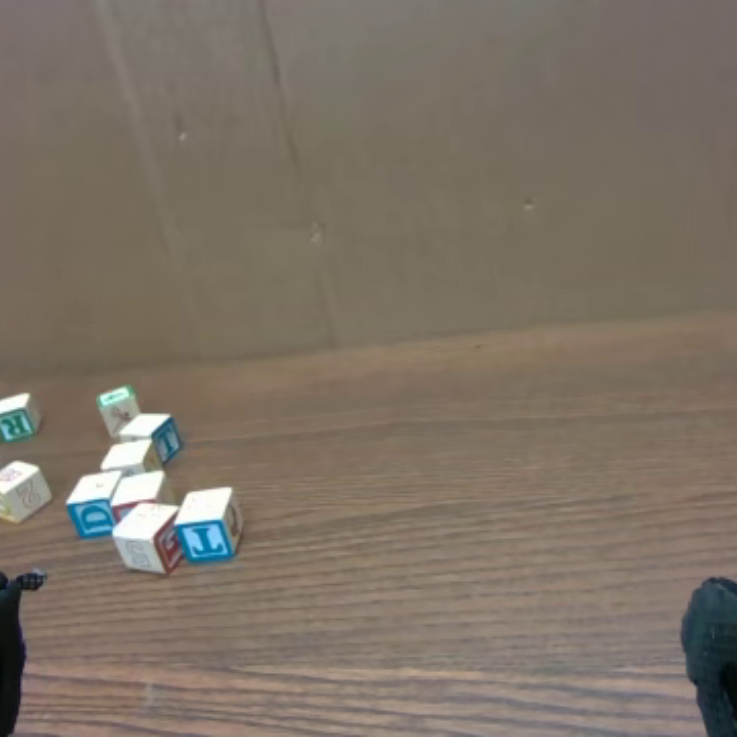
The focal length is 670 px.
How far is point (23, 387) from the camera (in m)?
0.714
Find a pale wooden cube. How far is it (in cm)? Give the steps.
Pixel: (17, 494)
Endpoints: (3, 470), (31, 515)
Size in pixels = √((31 − 3)² + (515 − 470)²) = 53 px
Physical size ≈ 3.8 cm
Depth = focal length × physical size ÷ size in pixels = 670 × 3.8 ÷ 53 = 48.0 cm
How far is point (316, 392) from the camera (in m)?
0.578
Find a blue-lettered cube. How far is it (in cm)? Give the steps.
Pixel: (207, 523)
Endpoints: (204, 492), (214, 561)
Size in pixels = √((214 − 204)² + (561 − 492)²) = 70 px
Physical size ≈ 4.1 cm
Depth = focal length × physical size ÷ size in pixels = 670 × 4.1 ÷ 70 = 39.2 cm
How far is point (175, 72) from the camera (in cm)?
56.5
